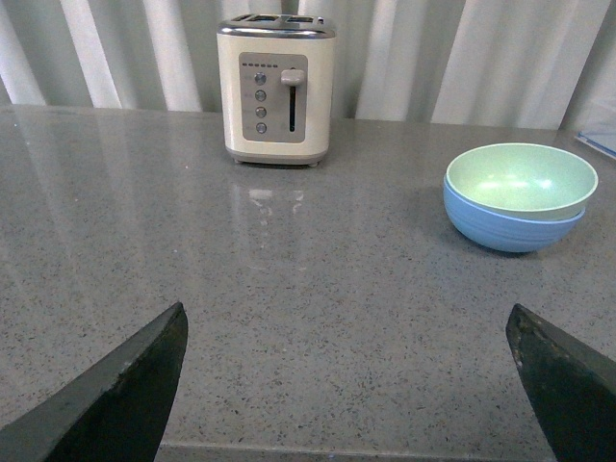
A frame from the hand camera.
<question>how far away is the green bowl at pixel (521, 180) from the camera in this shot
Give it in cm. Return JSON.</question>
<answer>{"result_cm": 43.0}</answer>
<question>Please say whether the green bowl at pixel (521, 180) lies to the right of the robot's hand. Return JSON.</question>
<answer>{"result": true}</answer>
<question>What's the hand-relative offset to the cream toaster at pixel (274, 57)? Give it in cm. Return JSON. Positive means left and down and forward.</question>
<answer>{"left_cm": 4.7, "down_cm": -2.7, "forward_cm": 42.5}</answer>
<question>How far forward must the end effector still travel before its fingertips draw even with the blue bowl at pixel (503, 233)? Give it in cm. Return JSON.</question>
<answer>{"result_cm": 22.6}</answer>
<question>does the gripper need to shift right to line up with the blue bowl at pixel (503, 233)
Return JSON.</question>
<answer>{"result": true}</answer>
